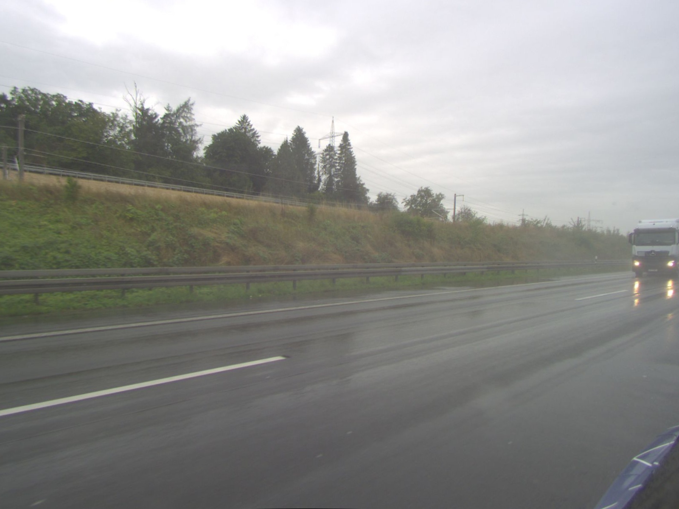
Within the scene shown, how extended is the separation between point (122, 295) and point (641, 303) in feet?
40.0

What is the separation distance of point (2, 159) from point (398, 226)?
213 ft

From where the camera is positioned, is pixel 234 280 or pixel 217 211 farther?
pixel 217 211

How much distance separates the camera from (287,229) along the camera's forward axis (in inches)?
863

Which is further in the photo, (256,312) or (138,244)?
(138,244)

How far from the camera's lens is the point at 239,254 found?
1743cm

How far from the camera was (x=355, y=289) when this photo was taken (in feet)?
54.0

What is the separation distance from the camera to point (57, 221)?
47.2ft

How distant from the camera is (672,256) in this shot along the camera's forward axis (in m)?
30.2

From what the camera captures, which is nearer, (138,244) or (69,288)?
(69,288)

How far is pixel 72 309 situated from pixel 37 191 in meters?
9.05

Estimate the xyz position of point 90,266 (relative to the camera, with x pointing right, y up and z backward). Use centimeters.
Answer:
(-795, -36, -1292)

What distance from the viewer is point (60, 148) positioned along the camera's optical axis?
228ft

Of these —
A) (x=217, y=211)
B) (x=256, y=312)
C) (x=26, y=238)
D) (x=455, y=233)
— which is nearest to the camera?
(x=256, y=312)

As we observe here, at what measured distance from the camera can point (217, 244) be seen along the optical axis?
17133mm

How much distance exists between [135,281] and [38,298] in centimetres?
225

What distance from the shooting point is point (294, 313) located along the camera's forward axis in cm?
950

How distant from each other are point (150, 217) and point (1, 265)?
643cm

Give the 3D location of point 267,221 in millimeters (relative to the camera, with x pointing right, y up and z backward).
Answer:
(-3805, 1686, -21905)

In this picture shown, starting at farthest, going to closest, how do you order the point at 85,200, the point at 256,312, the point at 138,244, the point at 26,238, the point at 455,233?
the point at 455,233
the point at 85,200
the point at 138,244
the point at 26,238
the point at 256,312

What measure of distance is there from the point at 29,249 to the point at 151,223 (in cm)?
518

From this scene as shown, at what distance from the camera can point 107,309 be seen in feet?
33.8

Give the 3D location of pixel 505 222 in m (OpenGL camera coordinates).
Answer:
(18.60, 3.52, -48.96)
